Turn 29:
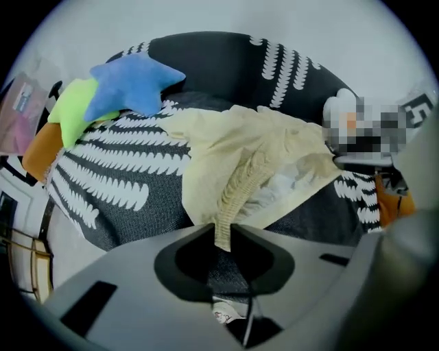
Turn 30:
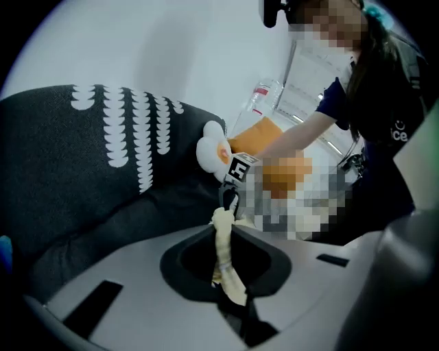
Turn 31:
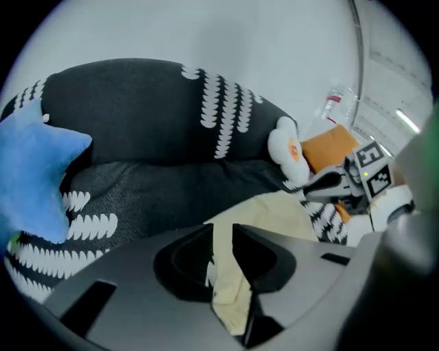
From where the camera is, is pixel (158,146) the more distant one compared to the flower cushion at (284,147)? no
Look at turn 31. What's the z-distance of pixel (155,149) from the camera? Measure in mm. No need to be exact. about 249 mm
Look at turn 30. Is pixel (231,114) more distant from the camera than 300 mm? yes
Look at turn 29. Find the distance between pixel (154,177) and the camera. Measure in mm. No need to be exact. about 153 mm
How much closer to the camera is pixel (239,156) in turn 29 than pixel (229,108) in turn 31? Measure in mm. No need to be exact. 140 mm
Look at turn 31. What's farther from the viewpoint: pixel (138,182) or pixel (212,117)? pixel (212,117)
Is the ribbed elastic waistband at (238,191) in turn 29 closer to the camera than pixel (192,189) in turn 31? yes
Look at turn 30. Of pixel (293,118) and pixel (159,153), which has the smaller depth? pixel (159,153)
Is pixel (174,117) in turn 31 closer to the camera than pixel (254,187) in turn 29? no
